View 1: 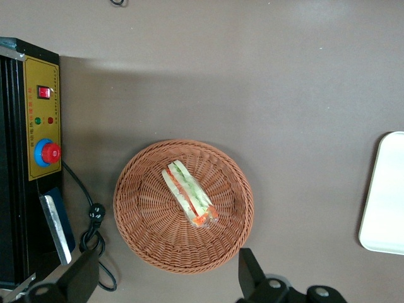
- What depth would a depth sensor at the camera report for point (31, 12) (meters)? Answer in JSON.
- {"result_m": 0.530}
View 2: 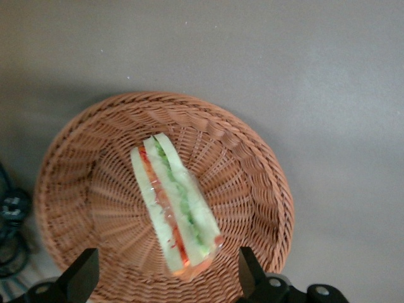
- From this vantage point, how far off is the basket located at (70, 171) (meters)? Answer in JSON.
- {"result_m": 0.291}
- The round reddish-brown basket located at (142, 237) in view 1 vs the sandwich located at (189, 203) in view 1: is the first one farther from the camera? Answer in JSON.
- {"result": true}
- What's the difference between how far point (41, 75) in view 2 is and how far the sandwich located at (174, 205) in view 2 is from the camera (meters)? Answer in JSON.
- {"result_m": 0.080}
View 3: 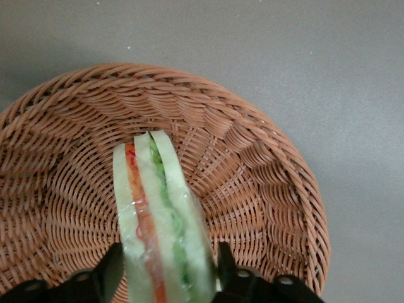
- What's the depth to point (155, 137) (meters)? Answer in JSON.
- {"result_m": 0.195}
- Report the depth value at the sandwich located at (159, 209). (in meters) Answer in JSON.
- {"result_m": 0.150}
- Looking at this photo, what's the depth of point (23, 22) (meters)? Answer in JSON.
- {"result_m": 0.212}
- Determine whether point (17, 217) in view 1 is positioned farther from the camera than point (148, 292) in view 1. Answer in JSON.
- {"result": false}
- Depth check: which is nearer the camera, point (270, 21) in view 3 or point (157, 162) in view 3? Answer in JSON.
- {"result": "point (157, 162) in view 3"}
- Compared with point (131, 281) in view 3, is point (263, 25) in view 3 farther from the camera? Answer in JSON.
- {"result": true}
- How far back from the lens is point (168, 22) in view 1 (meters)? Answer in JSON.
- {"result_m": 0.510}
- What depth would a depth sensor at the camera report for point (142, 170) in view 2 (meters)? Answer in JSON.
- {"result_m": 0.255}
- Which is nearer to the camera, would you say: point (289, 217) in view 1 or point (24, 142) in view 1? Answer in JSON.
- {"result": "point (24, 142) in view 1"}
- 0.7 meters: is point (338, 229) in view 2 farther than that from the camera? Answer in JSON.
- {"result": false}
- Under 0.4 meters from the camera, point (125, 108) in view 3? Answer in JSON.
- {"result": true}
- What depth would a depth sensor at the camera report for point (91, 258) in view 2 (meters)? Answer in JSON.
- {"result_m": 0.132}
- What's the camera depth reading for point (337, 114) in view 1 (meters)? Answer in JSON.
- {"result_m": 0.510}
